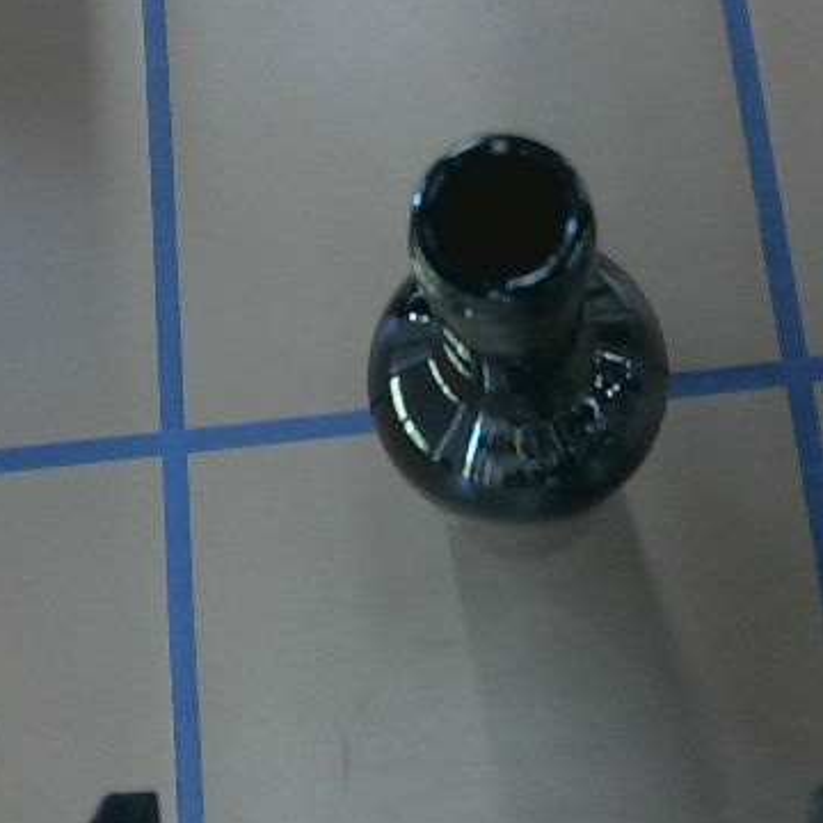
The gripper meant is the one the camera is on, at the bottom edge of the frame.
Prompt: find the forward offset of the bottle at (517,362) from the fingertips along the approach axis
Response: 4.2 centimeters forward.

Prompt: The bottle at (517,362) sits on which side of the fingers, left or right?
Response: Easy: right.

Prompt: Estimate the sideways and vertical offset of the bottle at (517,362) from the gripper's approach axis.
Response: Shift 1.0 centimeters right and 6.7 centimeters up.

